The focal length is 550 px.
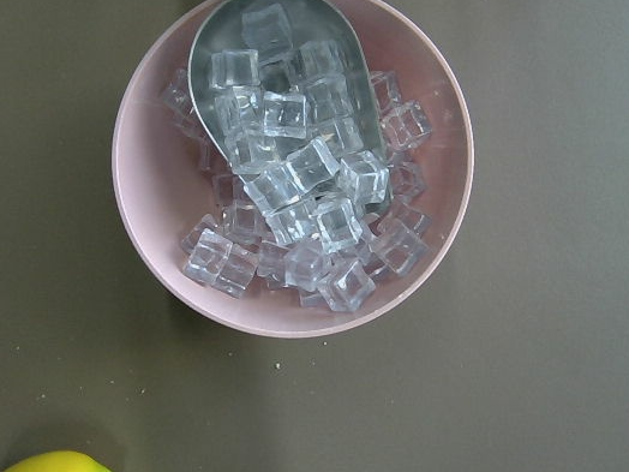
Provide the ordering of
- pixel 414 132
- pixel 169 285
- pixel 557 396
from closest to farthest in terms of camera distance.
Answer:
1. pixel 169 285
2. pixel 414 132
3. pixel 557 396

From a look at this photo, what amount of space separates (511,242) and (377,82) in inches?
5.94

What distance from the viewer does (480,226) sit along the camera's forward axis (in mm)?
401

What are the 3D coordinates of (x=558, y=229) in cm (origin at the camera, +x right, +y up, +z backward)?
(17.4, 0.4, -40.0)

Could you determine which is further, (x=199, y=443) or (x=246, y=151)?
(x=199, y=443)

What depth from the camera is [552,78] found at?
1.330 ft

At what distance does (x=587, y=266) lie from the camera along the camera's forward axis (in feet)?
1.310

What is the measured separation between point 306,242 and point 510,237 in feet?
0.544

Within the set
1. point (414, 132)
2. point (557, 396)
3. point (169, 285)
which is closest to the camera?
point (169, 285)

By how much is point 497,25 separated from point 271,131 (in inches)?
8.07

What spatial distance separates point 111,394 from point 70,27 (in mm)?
274

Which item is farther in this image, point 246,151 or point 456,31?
point 456,31

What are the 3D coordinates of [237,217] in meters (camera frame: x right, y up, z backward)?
(-0.048, 0.011, -0.340)

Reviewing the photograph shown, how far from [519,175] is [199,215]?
0.228m

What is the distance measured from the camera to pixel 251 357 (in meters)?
0.398

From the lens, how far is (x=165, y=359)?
39.9 cm

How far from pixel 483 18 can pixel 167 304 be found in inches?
12.23

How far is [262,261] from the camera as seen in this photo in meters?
0.345

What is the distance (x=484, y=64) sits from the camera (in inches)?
16.01

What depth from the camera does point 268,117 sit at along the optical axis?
1.039 feet

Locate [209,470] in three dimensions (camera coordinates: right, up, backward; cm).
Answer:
(-7.5, -16.7, -39.5)

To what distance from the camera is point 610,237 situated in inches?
15.75

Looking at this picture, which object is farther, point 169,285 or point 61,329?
point 61,329
